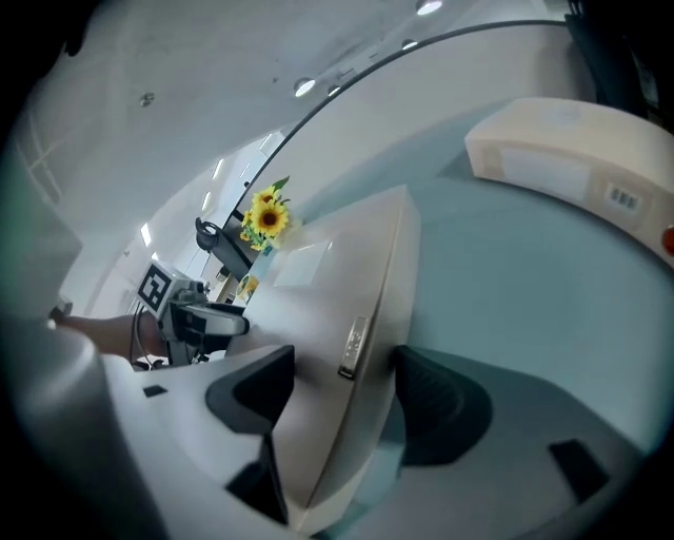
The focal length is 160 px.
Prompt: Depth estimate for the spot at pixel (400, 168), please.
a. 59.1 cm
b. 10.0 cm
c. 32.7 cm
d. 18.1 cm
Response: c

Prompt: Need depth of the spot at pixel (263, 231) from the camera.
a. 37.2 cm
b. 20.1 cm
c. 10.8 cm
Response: a

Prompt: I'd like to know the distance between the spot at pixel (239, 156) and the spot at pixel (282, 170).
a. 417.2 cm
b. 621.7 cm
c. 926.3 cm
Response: b

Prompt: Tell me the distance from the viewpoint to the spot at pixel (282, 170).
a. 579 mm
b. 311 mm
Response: a

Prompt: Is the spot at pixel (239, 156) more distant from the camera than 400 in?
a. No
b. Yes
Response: a

